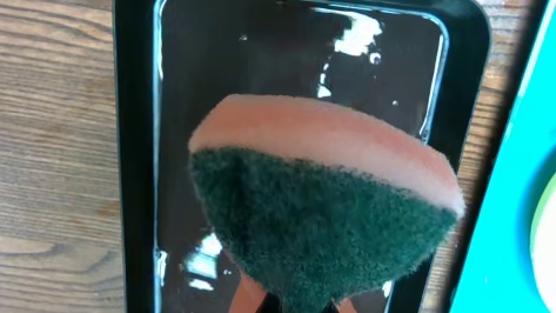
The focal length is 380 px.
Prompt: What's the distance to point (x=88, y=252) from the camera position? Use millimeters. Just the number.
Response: 279

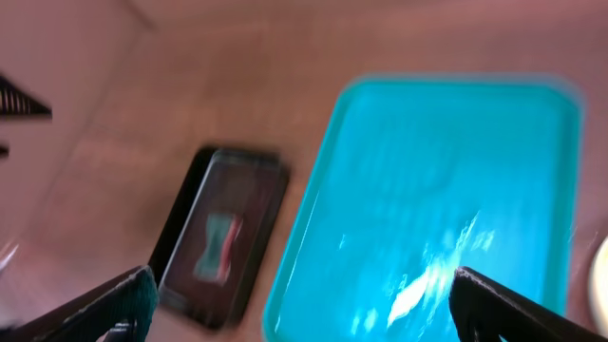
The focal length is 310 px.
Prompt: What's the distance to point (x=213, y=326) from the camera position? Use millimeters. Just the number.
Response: 444

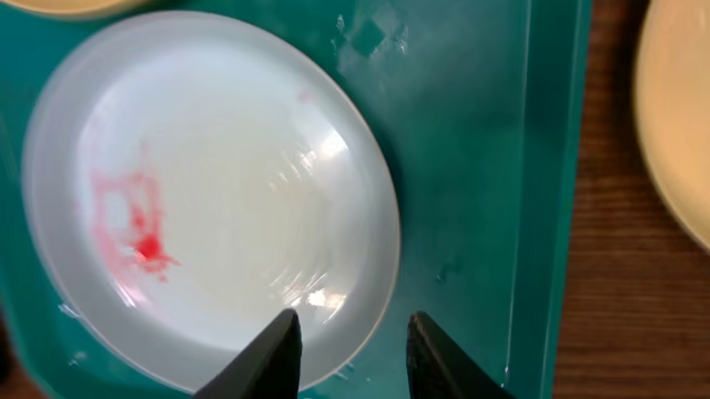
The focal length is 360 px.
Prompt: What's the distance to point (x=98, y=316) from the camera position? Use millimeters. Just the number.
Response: 201

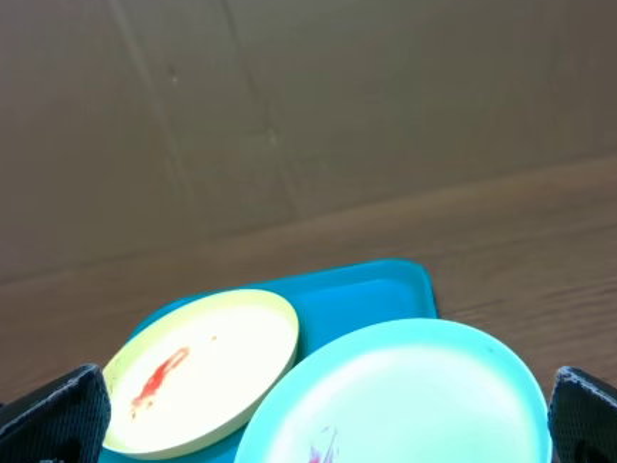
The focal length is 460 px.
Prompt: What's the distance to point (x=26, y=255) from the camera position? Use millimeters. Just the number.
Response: 778

